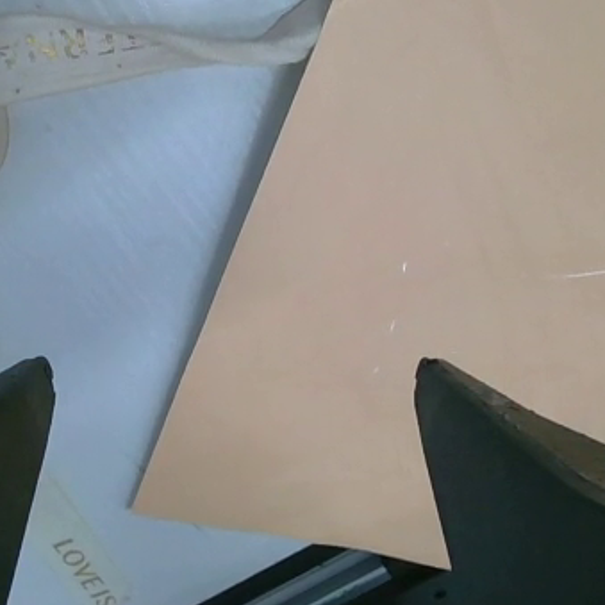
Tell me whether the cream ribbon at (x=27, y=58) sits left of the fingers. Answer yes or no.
Yes
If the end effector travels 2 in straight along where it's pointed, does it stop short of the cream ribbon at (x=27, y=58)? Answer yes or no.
Yes
